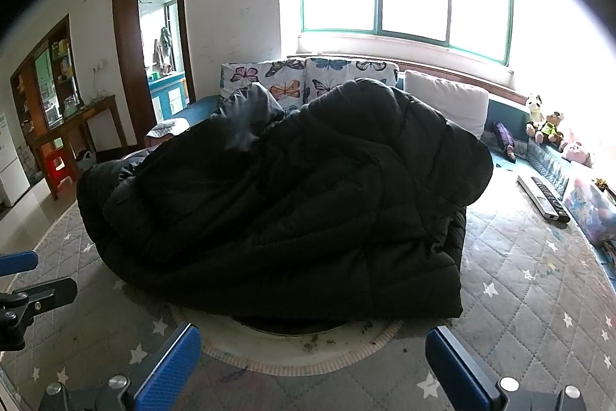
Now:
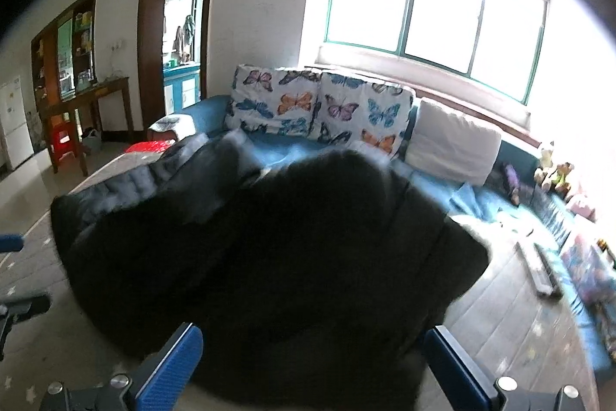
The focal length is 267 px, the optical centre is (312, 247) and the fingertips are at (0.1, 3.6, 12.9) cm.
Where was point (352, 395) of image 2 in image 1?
[398, 302]
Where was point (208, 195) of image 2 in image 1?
[244, 128]
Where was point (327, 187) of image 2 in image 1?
[343, 112]
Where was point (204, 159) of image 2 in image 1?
[239, 100]
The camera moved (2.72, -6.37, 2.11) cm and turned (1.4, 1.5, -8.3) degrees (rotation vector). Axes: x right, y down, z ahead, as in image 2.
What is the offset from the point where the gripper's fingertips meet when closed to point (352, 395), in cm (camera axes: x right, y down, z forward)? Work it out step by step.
Match in image 1: (398, 302)
Lens distortion: too large to triangulate
Depth by eye: about 20.6 cm
Right of the camera: about 3.5 cm
Down from the camera: about 13.0 cm
Offset = (right, down, depth) - fingertips = (3.5, 13.0, 20.6) - (0.1, 3.6, 12.9) = (3.4, 9.4, 7.7) cm
Would the fingertips close on that exact spot? no
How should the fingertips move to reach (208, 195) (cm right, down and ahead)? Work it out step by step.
Match in image 1: (244, 128)
Lens distortion: too large to triangulate
Depth by eye: about 18.8 cm
Right of the camera: about -7.9 cm
Down from the camera: about -3.9 cm
Offset = (right, down, depth) - fingertips = (-7.9, -3.9, 18.8) - (0.1, 3.6, 12.9) = (-8.0, -7.5, 5.9) cm
Would the fingertips close on that exact spot? no
